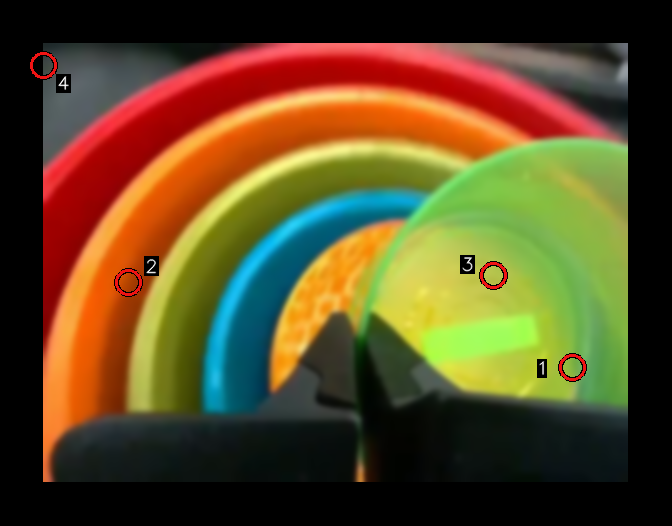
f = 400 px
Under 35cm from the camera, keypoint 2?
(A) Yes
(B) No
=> (A) Yes
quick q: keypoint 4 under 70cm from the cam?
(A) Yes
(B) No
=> (A) Yes
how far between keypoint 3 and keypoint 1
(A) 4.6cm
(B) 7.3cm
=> (A) 4.6cm
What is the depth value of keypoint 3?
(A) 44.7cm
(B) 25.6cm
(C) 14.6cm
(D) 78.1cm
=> (C) 14.6cm
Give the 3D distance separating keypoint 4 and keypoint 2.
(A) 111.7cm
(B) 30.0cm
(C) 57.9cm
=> (B) 30.0cm
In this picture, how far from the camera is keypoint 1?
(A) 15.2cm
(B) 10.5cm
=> (A) 15.2cm
